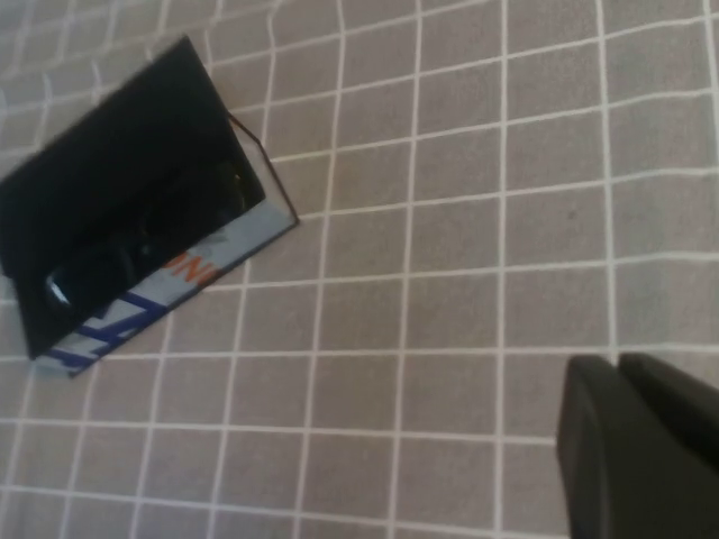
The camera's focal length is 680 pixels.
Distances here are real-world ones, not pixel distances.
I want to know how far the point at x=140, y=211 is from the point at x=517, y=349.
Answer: about 0.223 metres
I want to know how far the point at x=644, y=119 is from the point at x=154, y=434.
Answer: about 0.310 metres
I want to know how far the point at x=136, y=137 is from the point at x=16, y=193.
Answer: about 0.098 metres
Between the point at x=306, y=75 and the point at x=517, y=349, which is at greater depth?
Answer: the point at x=306, y=75
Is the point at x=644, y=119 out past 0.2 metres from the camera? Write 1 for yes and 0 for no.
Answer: 1
